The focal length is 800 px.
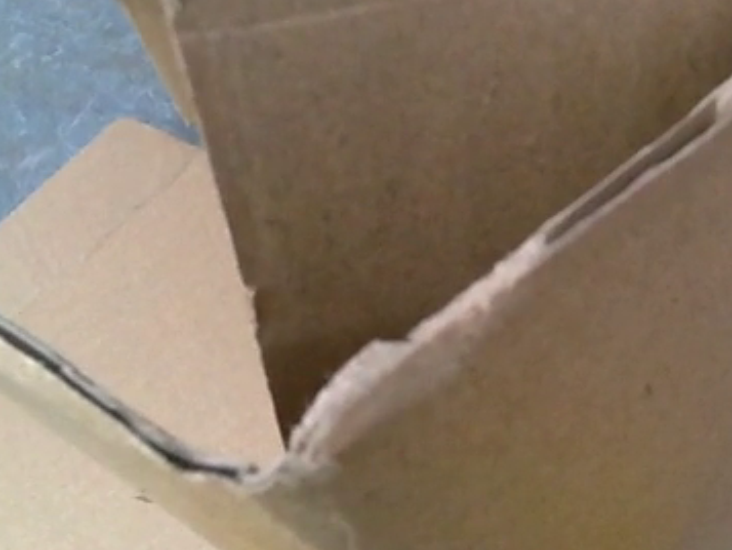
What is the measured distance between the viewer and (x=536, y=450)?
62 millimetres

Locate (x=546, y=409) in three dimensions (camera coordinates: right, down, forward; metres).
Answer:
(0.014, 0.010, 0.060)

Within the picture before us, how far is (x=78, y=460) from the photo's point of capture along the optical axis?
0.307 m

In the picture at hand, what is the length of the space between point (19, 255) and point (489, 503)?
0.387 m

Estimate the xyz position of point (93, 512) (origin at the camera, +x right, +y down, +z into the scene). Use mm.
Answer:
(-94, 83, 290)

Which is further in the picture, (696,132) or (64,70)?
(64,70)

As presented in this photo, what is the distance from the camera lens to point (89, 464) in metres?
0.304

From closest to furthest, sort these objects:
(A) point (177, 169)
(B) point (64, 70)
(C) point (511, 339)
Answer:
(C) point (511, 339) → (A) point (177, 169) → (B) point (64, 70)

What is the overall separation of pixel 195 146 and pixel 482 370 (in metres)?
0.344

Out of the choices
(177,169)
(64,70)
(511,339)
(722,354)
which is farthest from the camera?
(64,70)

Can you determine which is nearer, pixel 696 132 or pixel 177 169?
pixel 696 132

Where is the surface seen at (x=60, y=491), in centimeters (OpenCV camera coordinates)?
(-11.0, 7.9, 30.4)

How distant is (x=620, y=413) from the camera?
0.068 m

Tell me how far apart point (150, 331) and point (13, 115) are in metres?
0.233

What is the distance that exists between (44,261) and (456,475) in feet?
1.218

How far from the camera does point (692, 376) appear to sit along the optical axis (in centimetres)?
7.2

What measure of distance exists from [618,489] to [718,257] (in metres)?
0.025

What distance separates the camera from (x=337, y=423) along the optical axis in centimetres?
4.8

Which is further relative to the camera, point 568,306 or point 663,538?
point 663,538

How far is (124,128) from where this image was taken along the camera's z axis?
0.423 m

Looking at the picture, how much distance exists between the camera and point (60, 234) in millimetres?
400

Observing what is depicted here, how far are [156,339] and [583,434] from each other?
10.86 inches

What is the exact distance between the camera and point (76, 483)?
30.2cm
